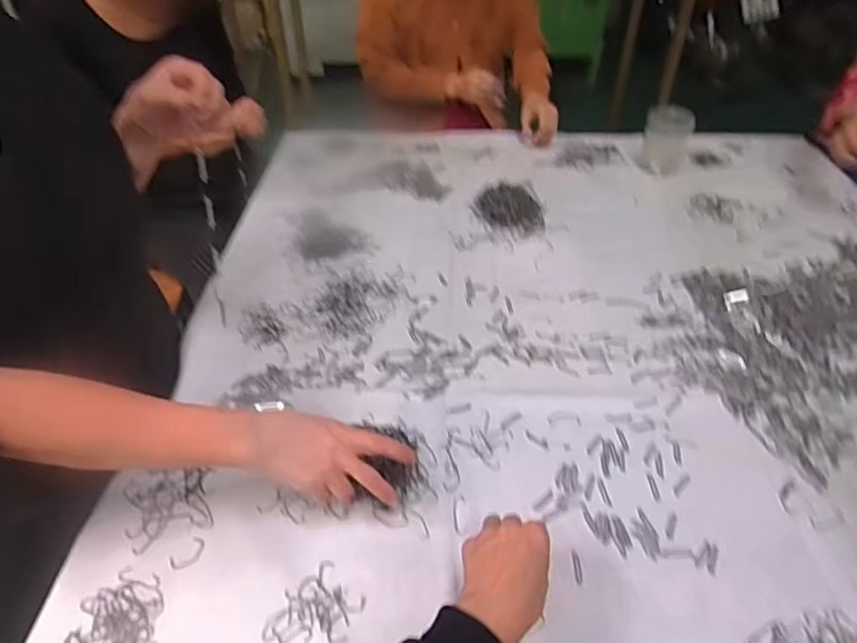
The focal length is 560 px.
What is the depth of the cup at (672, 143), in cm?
117.2
